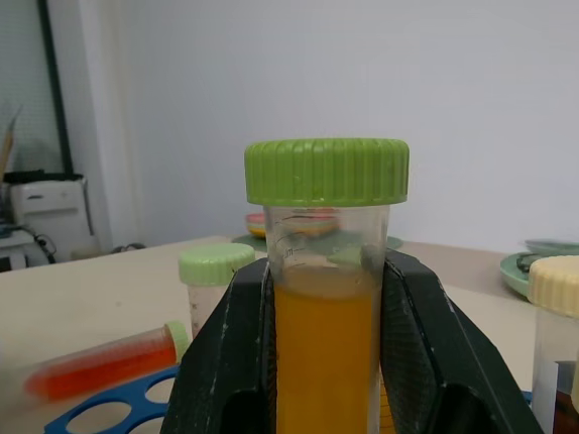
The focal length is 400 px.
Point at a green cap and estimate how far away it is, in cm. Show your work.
Pixel: (321, 172)
Edges: (246, 172), (408, 172)
Size in pixels = 408 - 246 = 162 px
True size ≈ 3.1 cm
Depth = focal length × true size / size in pixels = 400 × 3.1 / 162 = 7.7 cm
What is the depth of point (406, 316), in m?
0.071
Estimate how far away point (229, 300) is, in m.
0.075
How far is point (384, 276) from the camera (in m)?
0.086
